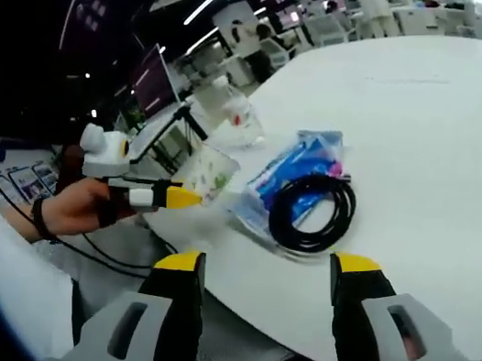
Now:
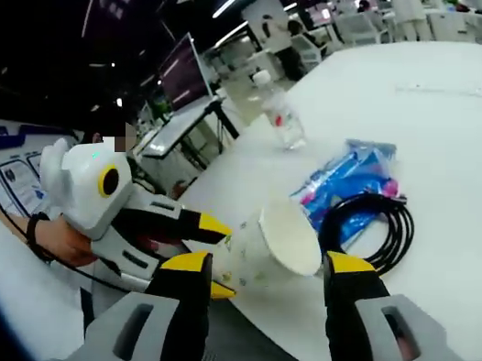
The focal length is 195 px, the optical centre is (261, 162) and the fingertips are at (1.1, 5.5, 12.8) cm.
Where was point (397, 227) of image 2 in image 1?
[342, 203]
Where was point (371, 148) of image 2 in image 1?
[316, 136]
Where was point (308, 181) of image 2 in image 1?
[263, 171]
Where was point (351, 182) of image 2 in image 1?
[299, 167]
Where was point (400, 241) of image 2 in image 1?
[345, 216]
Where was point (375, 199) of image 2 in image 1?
[320, 179]
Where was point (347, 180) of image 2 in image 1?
[296, 165]
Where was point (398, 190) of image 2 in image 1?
[342, 170]
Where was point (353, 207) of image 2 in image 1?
[301, 188]
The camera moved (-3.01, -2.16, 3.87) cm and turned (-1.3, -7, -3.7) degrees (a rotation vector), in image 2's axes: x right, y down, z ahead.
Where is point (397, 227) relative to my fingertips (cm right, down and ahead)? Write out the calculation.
Same point in image 1: (342, 203)
Lens distortion: too large to triangulate
Estimated depth: about 18.0 cm
Right of the camera: about 16.0 cm
Down from the camera: about 7.7 cm
Offset = (right, down, depth) - fingertips = (16.0, 7.7, 18.0) - (1.1, 5.5, 12.8) = (14.9, 2.2, 5.2) cm
Between the fingers? no
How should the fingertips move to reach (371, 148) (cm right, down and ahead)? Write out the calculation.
Same point in image 1: (316, 136)
Lens distortion: too large to triangulate
Estimated depth: about 24.9 cm
Right of the camera: about 15.8 cm
Down from the camera: about -2.0 cm
Offset = (right, down, depth) - fingertips = (15.8, -2.0, 24.9) - (1.1, 5.5, 12.8) = (14.7, -7.5, 12.1) cm
Between the fingers? no
